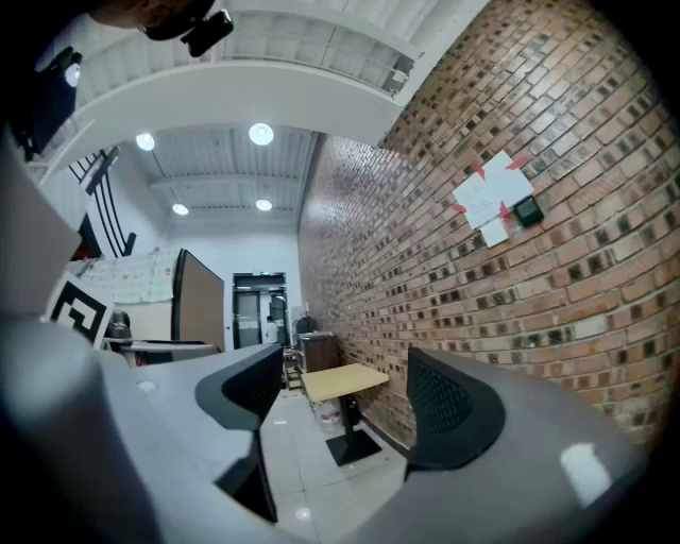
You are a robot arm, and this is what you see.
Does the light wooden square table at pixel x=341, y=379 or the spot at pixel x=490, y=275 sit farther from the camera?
I think the light wooden square table at pixel x=341, y=379.
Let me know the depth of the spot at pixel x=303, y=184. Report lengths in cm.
Depth: 480.2 cm.
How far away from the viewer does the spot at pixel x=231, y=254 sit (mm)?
Around 5409 mm.
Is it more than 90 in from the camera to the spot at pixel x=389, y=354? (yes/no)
No.
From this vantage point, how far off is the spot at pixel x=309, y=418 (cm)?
Approximately 158.3 cm.
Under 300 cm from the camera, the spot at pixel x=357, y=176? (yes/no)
Yes.
